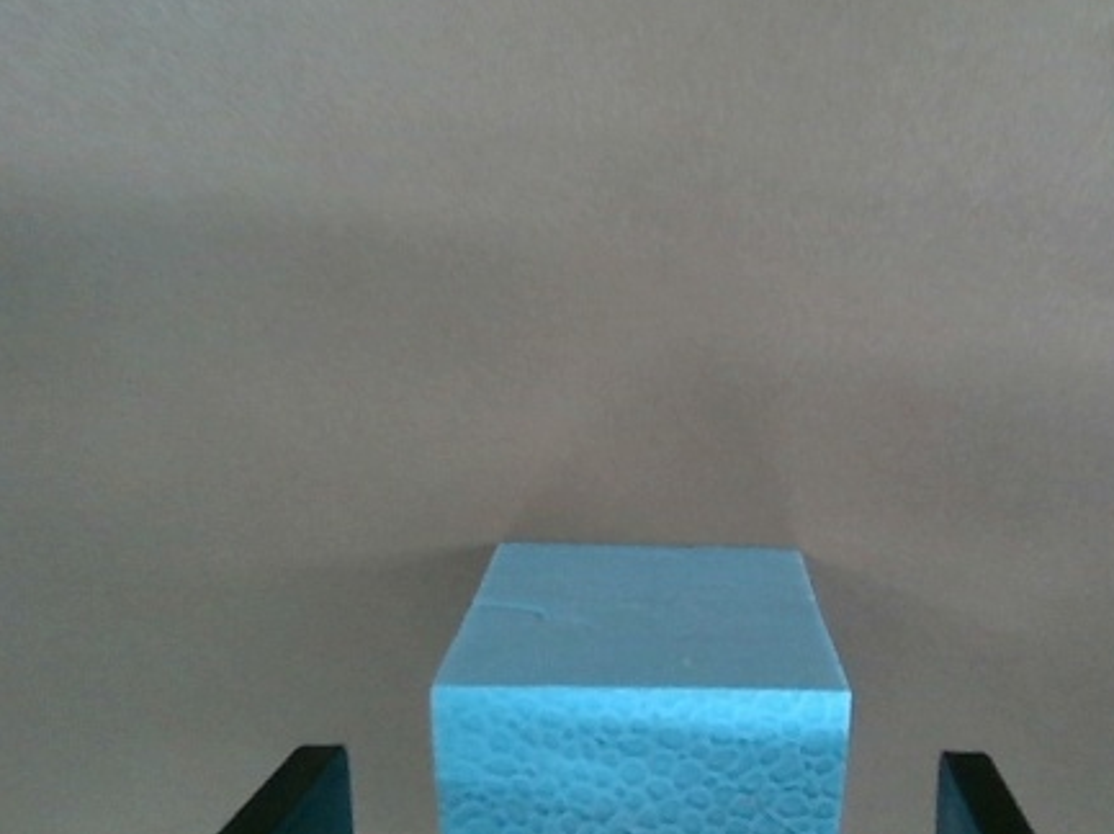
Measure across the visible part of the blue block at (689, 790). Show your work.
Real size ~ 5.7 cm
Edges: (435, 787), (844, 792)
Size in the image = sqrt((844 - 435)**2 + (792 - 787)**2) = 409 px
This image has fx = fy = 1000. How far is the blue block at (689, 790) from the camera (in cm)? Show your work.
Depth = focal length * real size / size in the image = 1000 * 5.7 / 409 = 13.9 cm
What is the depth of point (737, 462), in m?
0.19
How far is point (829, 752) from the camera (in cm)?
13.7
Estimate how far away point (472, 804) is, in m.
0.14
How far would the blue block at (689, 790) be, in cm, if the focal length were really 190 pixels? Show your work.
Depth = focal length * real size / size in the image = 190 * 5.7 / 409 = 2.6 cm
